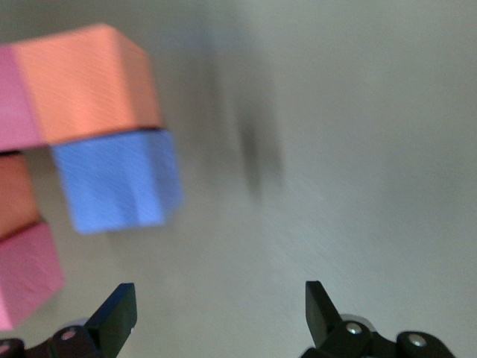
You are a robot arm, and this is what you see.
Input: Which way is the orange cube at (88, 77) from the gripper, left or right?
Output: Left.
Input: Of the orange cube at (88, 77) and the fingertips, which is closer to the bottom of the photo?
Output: The fingertips.
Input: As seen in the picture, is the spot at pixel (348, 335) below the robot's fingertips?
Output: Yes.
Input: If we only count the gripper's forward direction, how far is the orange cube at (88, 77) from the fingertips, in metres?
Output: 0.020 m.
